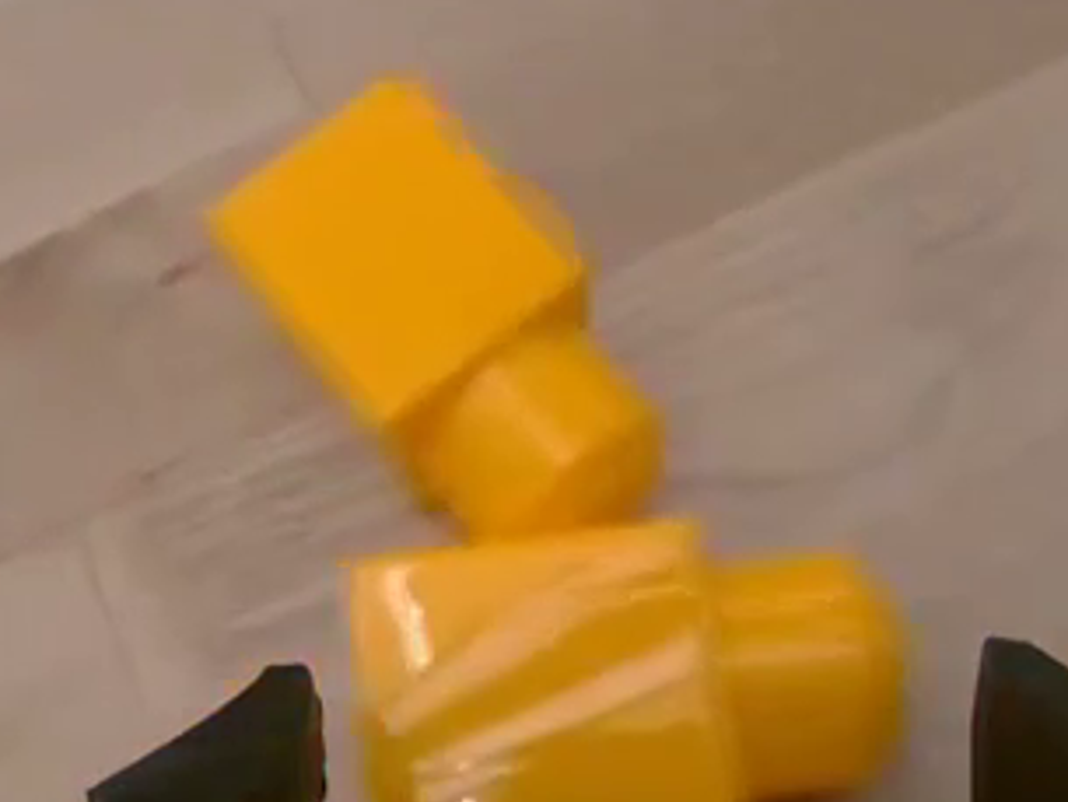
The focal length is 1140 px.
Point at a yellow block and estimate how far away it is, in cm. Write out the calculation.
Location: (393, 246)
Edges: (357, 416), (565, 239)
Span in the image = √((565 - 357)² + (416 - 239)²) = 273 px
Physical span ≈ 3.1 cm
Depth = focal length × physical span / span in the image = 1140 × 3.1 / 273 = 12.9 cm
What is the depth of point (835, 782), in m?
0.118
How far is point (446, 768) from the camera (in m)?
0.113
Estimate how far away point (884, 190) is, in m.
0.158
